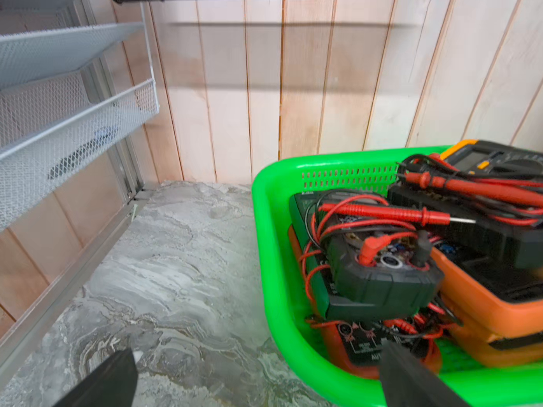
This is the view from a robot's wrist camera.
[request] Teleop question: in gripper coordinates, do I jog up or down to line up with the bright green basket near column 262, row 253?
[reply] down
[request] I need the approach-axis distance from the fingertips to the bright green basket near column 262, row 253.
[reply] 11.3cm
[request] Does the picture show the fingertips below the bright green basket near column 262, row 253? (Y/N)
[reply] Y
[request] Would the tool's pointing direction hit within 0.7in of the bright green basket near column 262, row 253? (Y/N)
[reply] N
